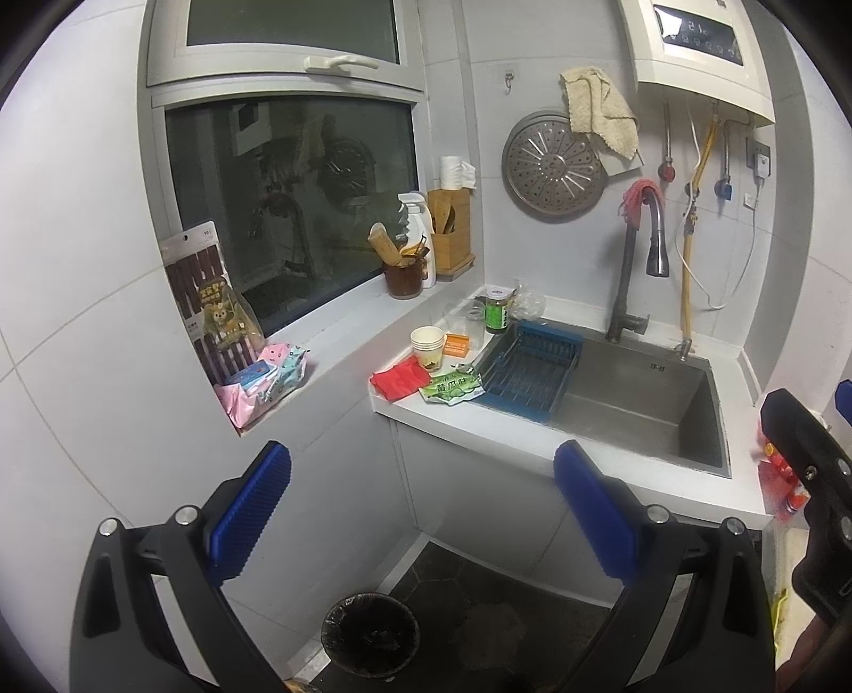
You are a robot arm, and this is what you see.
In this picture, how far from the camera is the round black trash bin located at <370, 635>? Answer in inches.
29.0 inches.

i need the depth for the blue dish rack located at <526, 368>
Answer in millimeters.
876 millimeters.

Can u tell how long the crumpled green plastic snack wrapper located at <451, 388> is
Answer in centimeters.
13.2 centimeters.

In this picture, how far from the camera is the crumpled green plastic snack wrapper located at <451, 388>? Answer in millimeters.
680 millimeters.

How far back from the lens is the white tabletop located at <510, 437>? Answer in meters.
0.561 meters.

